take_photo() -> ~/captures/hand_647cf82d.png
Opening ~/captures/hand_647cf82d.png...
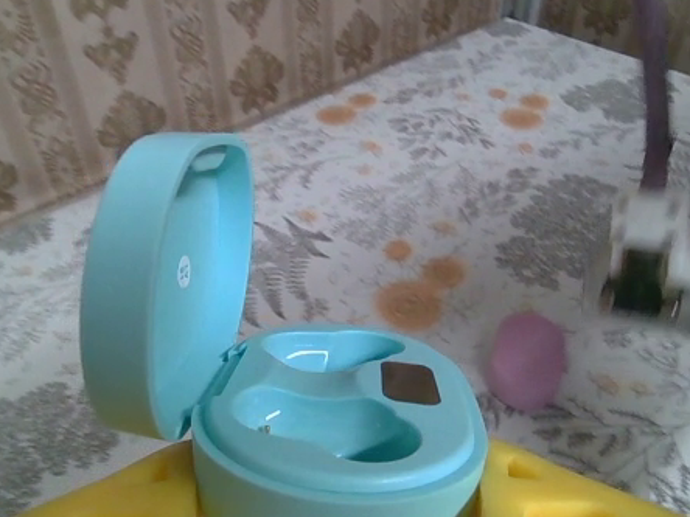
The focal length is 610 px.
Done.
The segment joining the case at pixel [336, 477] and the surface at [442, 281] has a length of 37.0 centimeters.
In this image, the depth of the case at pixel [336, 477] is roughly 6.5 centimeters.
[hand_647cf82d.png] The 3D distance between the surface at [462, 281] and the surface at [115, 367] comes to 38.0 centimeters.
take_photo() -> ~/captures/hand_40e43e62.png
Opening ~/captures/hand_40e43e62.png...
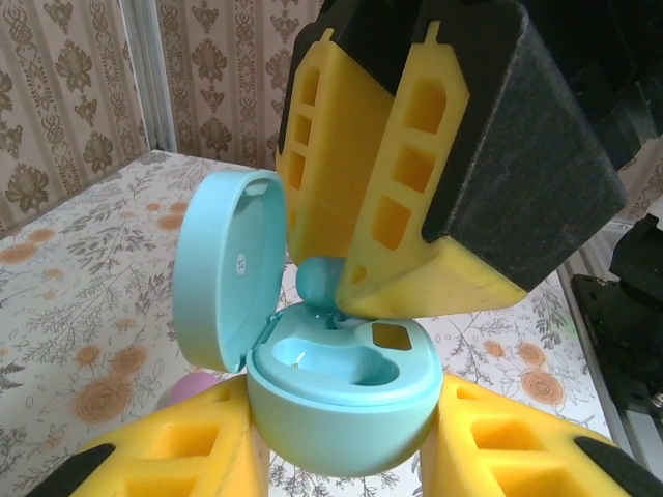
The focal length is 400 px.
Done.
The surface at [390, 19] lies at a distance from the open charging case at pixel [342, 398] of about 9.5 centimeters.
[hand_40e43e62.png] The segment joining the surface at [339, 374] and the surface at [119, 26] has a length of 79.7 centimeters.
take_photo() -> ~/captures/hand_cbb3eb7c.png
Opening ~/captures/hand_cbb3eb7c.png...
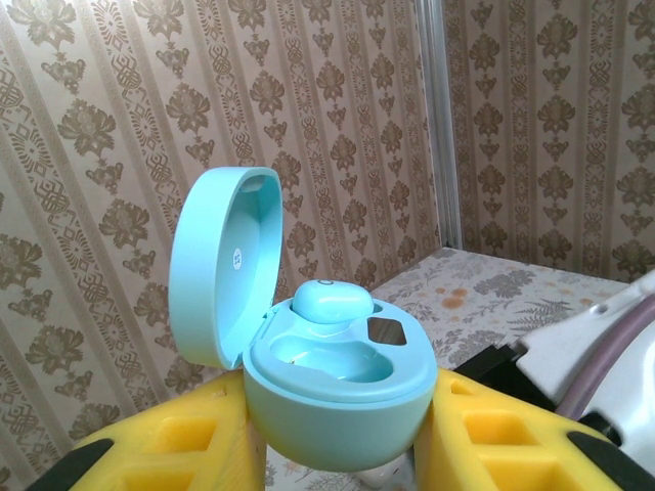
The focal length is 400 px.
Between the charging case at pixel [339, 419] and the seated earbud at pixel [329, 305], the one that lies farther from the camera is the seated earbud.
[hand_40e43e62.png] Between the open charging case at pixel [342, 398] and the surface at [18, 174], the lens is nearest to the open charging case at pixel [342, 398].
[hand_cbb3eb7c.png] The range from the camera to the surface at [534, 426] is 6.6 centimeters.
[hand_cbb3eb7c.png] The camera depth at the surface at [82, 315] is 56.2 centimeters.
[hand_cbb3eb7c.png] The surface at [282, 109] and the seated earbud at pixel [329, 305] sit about 66.3 centimeters from each other.
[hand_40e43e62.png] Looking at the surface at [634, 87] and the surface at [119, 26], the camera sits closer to the surface at [634, 87].
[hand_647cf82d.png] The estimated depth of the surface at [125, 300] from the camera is 6.2 centimeters.
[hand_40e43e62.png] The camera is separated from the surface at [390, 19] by 10.5 centimeters.
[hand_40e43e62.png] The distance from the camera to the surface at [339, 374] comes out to 8.3 centimeters.
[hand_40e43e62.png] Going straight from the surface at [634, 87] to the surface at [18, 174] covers 68.9 centimeters.
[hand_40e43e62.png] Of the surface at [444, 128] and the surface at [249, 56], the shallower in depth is the surface at [444, 128].
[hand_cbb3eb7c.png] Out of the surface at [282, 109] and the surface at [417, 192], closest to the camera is the surface at [282, 109].
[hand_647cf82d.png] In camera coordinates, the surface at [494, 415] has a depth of 34.7 centimeters.
